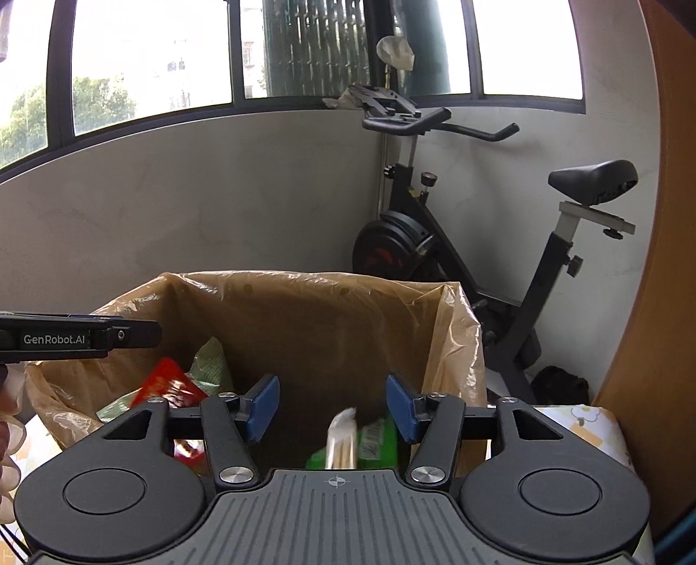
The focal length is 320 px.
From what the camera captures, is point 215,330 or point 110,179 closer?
point 215,330

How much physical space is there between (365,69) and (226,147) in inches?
35.51

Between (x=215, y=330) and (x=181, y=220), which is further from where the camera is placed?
(x=181, y=220)

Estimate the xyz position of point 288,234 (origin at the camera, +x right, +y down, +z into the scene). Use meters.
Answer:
(-0.196, -0.285, 1.287)

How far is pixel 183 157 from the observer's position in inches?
36.93

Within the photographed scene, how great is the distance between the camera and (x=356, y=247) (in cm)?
135.0

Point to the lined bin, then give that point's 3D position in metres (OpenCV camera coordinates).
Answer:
(453, 330), at (0.068, 0.015, 0.184)

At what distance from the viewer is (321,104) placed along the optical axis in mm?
1229

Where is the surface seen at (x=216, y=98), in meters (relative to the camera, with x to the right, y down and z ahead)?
(-0.479, -0.823, 1.038)

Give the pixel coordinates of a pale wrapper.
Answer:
(342, 439)

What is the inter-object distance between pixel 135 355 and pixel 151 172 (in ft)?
2.954

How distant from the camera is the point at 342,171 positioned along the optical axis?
1.308 meters

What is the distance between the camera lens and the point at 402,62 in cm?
112.5

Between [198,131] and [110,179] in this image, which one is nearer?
[110,179]

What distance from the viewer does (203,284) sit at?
29.7 centimetres

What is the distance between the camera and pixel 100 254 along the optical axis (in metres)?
0.889

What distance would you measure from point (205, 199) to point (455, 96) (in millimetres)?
1081

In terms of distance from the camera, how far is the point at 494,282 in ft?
3.746

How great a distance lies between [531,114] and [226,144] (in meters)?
1.039
